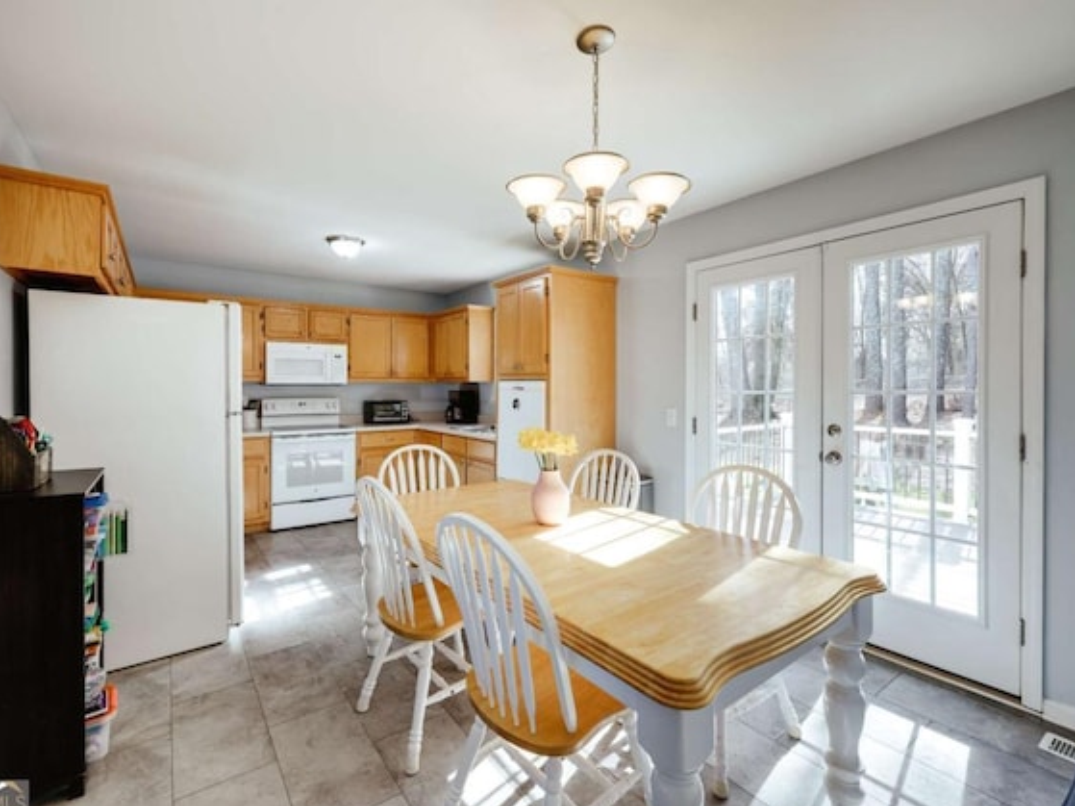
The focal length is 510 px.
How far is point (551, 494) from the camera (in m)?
1.954
